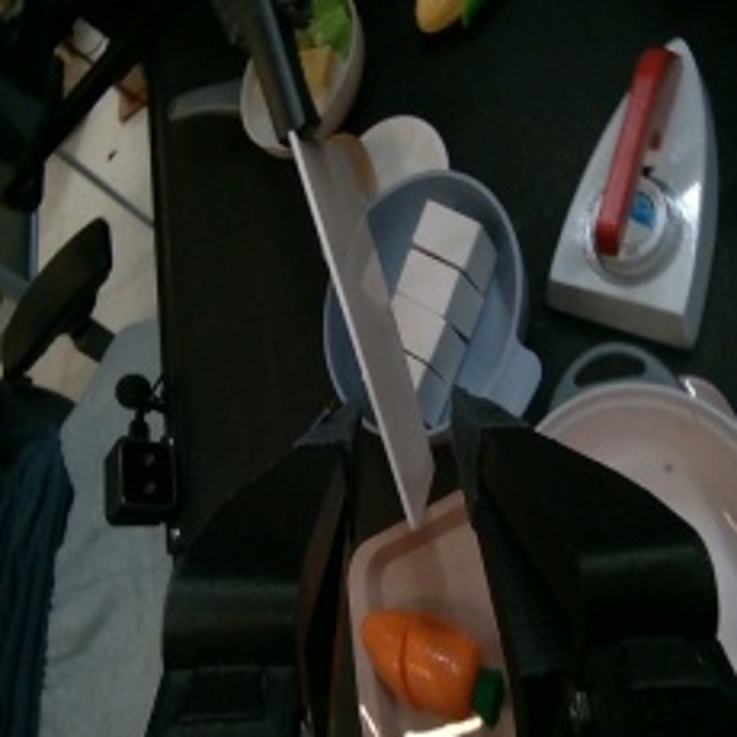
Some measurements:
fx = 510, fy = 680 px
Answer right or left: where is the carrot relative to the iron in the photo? Left
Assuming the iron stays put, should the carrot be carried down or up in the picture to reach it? Up
